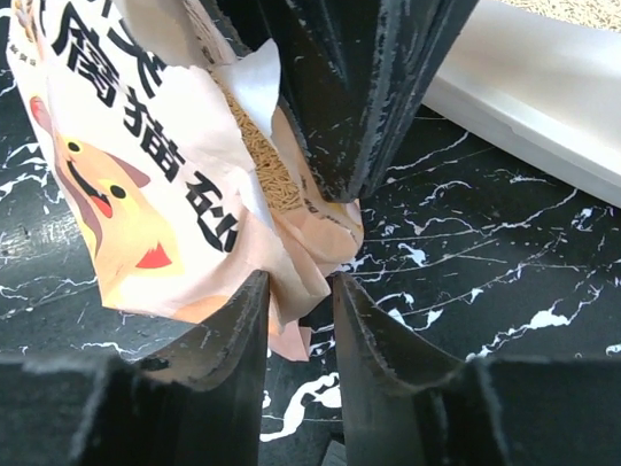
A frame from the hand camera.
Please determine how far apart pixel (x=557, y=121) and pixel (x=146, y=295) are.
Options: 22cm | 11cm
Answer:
22cm
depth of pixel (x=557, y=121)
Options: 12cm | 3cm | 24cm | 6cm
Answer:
24cm
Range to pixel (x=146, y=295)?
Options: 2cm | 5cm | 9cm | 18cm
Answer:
18cm
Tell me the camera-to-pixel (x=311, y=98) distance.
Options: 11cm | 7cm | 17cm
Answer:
11cm
